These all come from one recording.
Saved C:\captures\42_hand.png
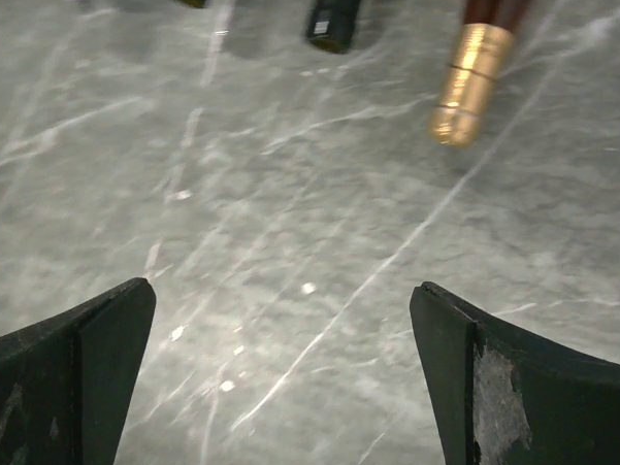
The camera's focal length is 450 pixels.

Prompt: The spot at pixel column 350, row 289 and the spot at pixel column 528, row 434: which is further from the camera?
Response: The spot at pixel column 350, row 289.

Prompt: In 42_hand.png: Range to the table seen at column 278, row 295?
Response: Approx. 312 millimetres.

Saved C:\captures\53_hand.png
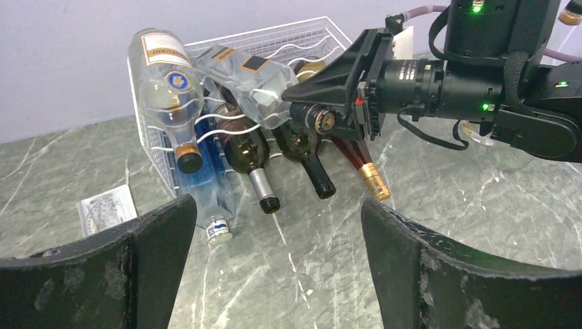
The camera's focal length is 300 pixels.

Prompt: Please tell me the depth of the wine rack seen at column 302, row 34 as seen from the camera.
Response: Approx. 576 millimetres.

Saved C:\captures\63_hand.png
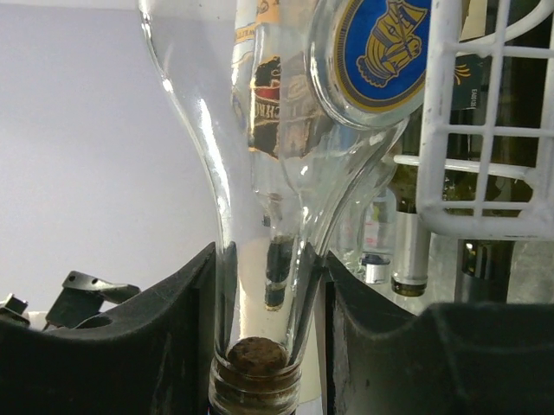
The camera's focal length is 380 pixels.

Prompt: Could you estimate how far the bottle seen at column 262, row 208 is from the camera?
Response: Approx. 114 millimetres.

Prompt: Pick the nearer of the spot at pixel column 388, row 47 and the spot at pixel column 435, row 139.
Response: The spot at pixel column 435, row 139.

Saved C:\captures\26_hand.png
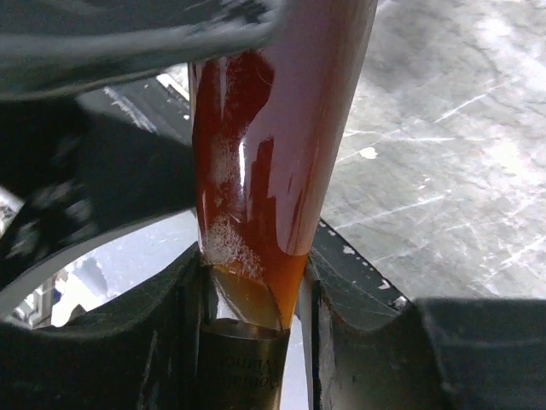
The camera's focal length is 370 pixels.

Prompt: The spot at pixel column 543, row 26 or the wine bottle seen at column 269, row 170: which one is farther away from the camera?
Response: The spot at pixel column 543, row 26.

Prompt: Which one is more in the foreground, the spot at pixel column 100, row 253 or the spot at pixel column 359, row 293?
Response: The spot at pixel column 359, row 293.

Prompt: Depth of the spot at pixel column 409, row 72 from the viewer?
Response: Approx. 226 millimetres.

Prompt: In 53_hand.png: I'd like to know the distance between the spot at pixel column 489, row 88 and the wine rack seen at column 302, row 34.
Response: Approx. 399 millimetres.

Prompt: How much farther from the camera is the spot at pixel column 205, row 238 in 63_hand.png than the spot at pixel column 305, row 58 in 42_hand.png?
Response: 529 millimetres.

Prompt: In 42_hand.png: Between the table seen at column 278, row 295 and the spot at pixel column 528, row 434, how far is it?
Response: Approx. 244 millimetres.

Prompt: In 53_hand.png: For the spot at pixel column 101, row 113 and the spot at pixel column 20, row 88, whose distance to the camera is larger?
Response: The spot at pixel column 101, row 113.

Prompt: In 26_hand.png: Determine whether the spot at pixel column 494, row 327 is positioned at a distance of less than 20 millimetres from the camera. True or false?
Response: False.

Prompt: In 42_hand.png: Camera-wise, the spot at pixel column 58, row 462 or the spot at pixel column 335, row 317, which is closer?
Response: The spot at pixel column 58, row 462.

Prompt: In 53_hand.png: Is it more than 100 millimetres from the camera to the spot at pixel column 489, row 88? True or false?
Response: True.

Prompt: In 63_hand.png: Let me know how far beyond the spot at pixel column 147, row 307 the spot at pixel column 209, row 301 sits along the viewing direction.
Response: Approx. 28 millimetres.

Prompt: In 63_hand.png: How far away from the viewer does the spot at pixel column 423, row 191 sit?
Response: Approx. 65 millimetres.

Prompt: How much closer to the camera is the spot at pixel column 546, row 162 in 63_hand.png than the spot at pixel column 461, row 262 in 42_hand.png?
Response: 226 millimetres.

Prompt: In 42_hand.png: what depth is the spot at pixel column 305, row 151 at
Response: Approx. 304 millimetres.

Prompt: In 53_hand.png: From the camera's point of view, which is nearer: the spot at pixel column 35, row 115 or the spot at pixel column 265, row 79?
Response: The spot at pixel column 265, row 79.

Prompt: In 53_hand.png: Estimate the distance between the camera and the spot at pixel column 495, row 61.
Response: Approx. 245 millimetres.

